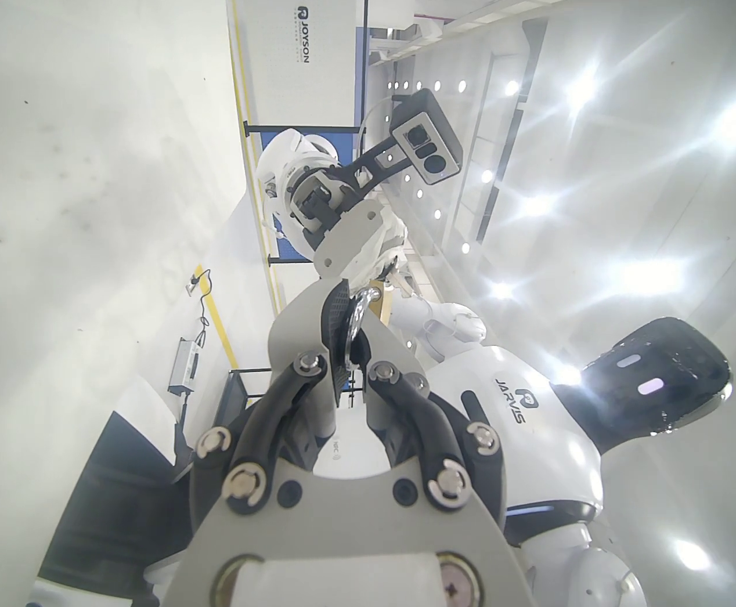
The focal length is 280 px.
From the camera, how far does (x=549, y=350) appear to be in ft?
17.384

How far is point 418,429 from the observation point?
2.84 inches

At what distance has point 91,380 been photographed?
20.5 cm

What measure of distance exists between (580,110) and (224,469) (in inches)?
226.91

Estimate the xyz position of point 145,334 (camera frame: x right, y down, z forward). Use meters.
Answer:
(-0.237, 0.033, 0.279)

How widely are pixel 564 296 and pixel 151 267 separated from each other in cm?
587.3

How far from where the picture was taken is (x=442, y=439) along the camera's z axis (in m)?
0.069

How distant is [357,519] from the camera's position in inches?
2.18

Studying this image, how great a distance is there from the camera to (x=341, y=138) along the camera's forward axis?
273.1 cm

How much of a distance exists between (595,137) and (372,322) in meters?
5.538

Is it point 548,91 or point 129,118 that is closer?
point 129,118

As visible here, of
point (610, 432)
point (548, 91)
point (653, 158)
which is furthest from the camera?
point (548, 91)

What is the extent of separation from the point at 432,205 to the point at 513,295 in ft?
9.443

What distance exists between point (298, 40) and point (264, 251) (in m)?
2.095

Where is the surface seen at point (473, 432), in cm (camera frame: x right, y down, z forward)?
(2.9, 3.5, 7.6)

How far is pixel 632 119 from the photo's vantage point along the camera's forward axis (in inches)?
135.14

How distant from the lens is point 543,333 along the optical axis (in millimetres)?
5337

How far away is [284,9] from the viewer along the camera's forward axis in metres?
2.042

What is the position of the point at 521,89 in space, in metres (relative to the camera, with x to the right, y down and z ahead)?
(2.609, -3.626, 4.555)

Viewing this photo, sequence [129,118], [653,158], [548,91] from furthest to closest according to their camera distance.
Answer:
[548,91] > [653,158] > [129,118]

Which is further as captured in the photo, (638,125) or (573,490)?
(638,125)

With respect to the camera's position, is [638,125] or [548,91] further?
[548,91]

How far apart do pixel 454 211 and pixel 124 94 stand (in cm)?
668.9
